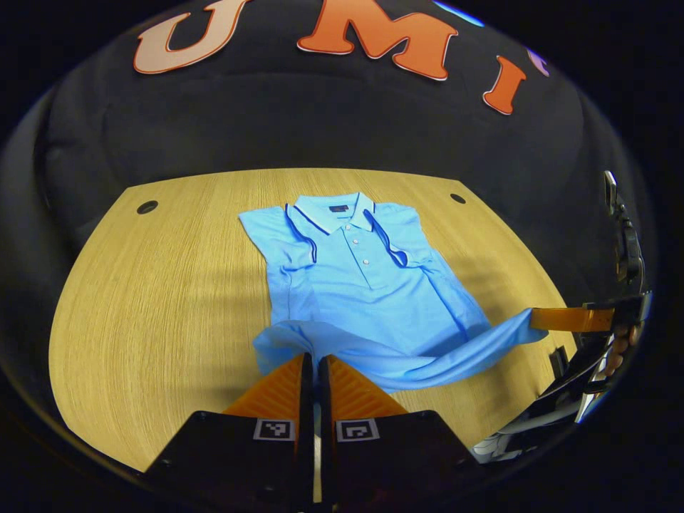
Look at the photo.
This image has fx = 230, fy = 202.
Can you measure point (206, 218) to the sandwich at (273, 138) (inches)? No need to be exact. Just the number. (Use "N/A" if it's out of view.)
N/A
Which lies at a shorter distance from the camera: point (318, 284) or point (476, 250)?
point (318, 284)
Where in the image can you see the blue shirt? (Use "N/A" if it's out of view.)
(358, 285)
